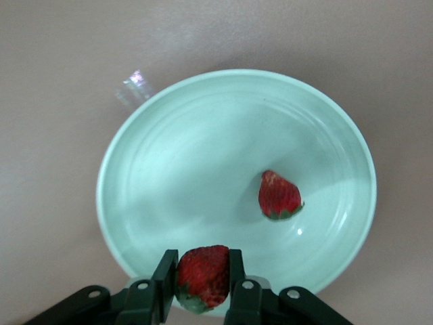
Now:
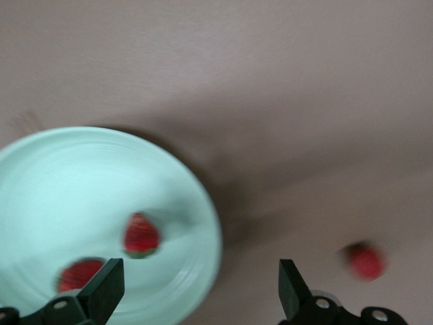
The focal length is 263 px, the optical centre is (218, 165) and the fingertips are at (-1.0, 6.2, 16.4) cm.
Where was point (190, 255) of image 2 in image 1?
[336, 206]
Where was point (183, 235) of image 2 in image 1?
[324, 186]
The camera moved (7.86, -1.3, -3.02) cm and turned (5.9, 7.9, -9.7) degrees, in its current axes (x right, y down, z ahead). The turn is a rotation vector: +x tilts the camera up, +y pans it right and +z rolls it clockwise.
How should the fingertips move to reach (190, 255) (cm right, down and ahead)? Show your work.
In image 1: (336, 206)
Lens distortion: small
Without the rotation = (336, 206) rotated by (-5.9, -7.9, 9.7) degrees = (287, 248)
Disparity in x = 287 − 190 = 97 px
Pixels from centre = 287 − 218 = 69 px
Depth = (focal length × move right − pixels from centre × move ahead) / disparity = (263 × 7.86 − 69 × (-3.02)) / 97 = (2067.18 − (-208.38)) / 97 = 2275.56 / 97 = 23.5 cm
Right of the camera = (x − centre x) × depth / focal length = (190 − 218) × 23.5 / 263 = -2.5 cm
Down from the camera = (y − centre y) × depth / focal length = (255 − 165) × 23.5 / 263 = 8.0 cm
Offset = (right, down, depth) − fingertips = (-2.5, 8.0, 23.5) − (-1.0, 6.2, 16.4) = (-1.5, 1.8, 7.1) cm
Is that point where the fingertips would close? no
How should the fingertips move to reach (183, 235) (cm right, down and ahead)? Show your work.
In image 1: (324, 186)
Lens distortion: small
Without the rotation = (324, 186) rotated by (-5.9, -7.9, 9.7) degrees = (278, 226)
Disparity in x = 278 − 183 = 95 px
Pixels from centre = 278 − 218 = 60 px
Depth = (focal length × move right − pixels from centre × move ahead) / disparity = (263 × 7.86 − 60 × (-3.02)) / 95 = (2067.18 − (-181.2)) / 95 = 2248.38 / 95 = 23.7 cm
Right of the camera = (x − centre x) × depth / focal length = (183 − 218) × 23.7 / 263 = -3.2 cm
Down from the camera = (y − centre y) × depth / focal length = (235 − 165) × 23.7 / 263 = 6.3 cm
Offset = (right, down, depth) − fingertips = (-3.2, 6.3, 23.7) − (-1.0, 6.2, 16.4) = (-2.2, 0.1, 7.3) cm
Is that point where the fingertips would close? no
